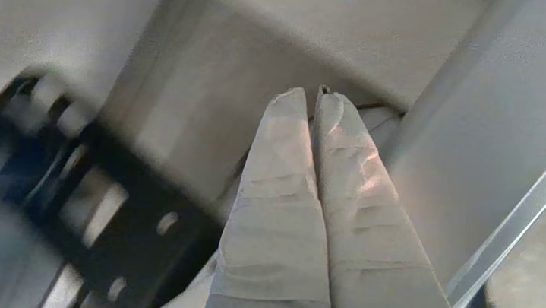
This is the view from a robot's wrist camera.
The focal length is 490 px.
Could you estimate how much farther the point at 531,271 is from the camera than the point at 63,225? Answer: approximately 57.0 centimetres
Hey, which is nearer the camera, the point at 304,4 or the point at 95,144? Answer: the point at 304,4
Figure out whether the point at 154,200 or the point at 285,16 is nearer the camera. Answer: the point at 285,16
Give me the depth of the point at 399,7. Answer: approximately 36.4 centimetres
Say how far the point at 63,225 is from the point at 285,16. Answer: approximately 32.8 centimetres
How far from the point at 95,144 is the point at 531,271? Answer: approximately 99.0 centimetres
